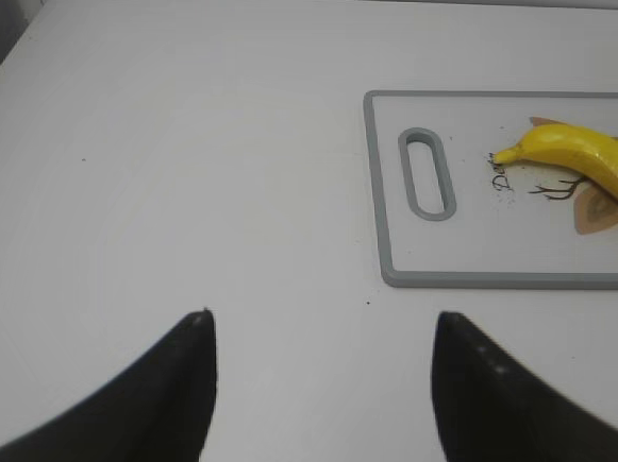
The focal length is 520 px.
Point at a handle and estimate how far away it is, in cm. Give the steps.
Location: (419, 135)
Edges: (404, 179), (448, 169)
Span in pixels = √((448 − 404)² + (179 − 169)²) = 45 px
Actual span ≈ 4.1 cm
Distance = focal length × actual span ÷ span in pixels = 520 × 4.1 ÷ 45 = 47.4 cm
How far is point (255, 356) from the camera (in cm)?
35.4
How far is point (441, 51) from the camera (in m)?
0.586
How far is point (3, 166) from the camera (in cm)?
46.2
